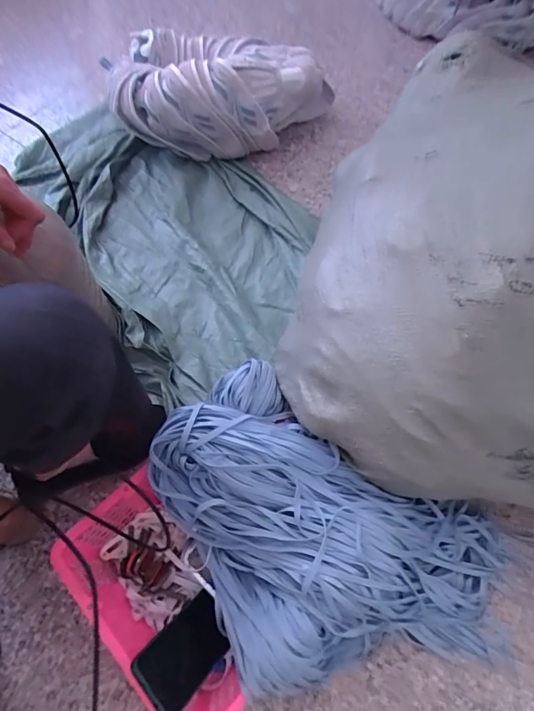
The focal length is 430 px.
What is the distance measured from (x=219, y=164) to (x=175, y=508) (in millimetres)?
699

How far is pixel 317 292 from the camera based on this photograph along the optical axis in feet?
1.742

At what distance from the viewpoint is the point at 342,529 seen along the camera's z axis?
532 millimetres

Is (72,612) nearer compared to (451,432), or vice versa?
(451,432)

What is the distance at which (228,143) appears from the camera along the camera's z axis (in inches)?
34.58

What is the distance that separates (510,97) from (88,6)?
115.7 cm

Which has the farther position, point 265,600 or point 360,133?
point 360,133

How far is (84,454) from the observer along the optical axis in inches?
25.06

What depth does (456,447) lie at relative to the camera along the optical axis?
47.0 cm

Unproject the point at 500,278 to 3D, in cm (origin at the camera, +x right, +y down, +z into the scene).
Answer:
(23.1, -7.6, 42.6)

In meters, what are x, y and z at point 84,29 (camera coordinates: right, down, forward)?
(-0.471, -0.841, 1.109)

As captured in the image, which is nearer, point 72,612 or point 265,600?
point 265,600

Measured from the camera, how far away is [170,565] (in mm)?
624

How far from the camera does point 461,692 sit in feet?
1.930

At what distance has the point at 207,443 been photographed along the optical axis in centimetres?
54.6

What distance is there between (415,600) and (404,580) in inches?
1.65

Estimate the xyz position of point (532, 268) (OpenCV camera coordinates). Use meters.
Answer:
(0.264, -0.086, 0.427)

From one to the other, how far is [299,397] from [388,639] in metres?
0.380

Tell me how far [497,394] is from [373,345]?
13.2 centimetres

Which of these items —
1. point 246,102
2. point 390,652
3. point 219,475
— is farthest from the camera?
point 246,102

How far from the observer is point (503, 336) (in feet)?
1.384

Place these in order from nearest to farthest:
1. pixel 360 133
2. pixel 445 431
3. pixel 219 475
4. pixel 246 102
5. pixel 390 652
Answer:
pixel 445 431 < pixel 219 475 < pixel 390 652 < pixel 246 102 < pixel 360 133

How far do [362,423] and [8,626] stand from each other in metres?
0.586
